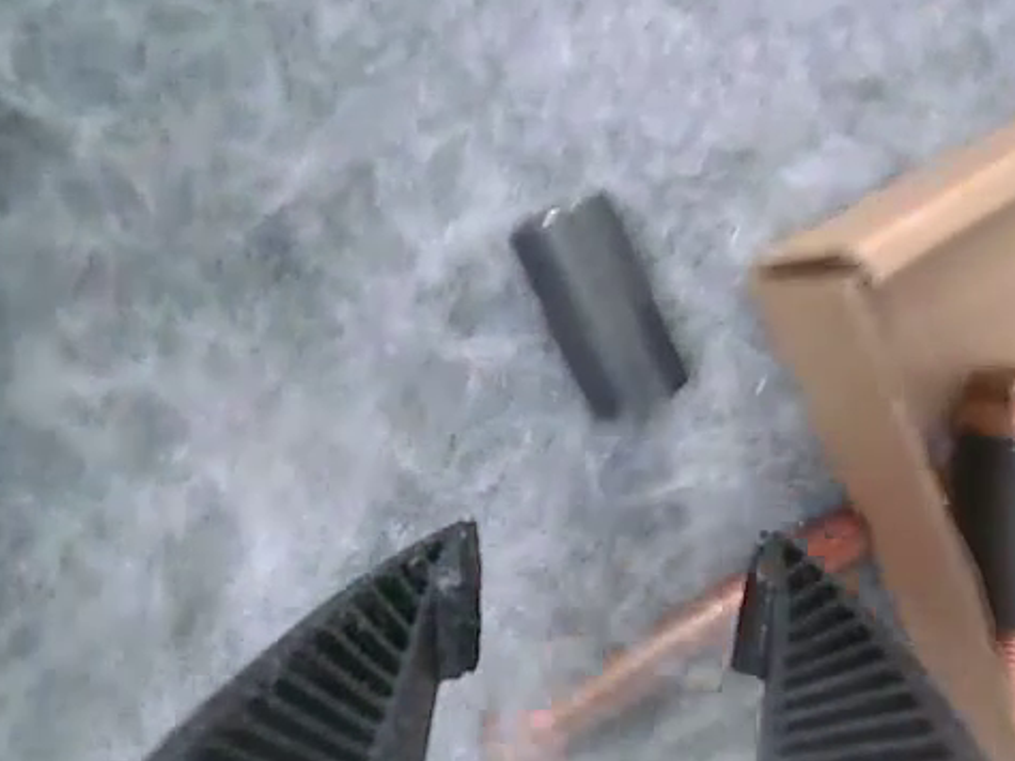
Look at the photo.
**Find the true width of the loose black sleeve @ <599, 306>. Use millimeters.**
18mm.

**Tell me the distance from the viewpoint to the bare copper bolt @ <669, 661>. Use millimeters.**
179mm.

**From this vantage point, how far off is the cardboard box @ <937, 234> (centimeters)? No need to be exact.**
13cm.

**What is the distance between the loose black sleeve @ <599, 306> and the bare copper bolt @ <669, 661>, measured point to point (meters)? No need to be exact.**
0.07m.

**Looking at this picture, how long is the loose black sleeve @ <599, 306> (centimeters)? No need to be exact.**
4cm.

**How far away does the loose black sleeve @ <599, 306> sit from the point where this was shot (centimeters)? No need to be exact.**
15cm.

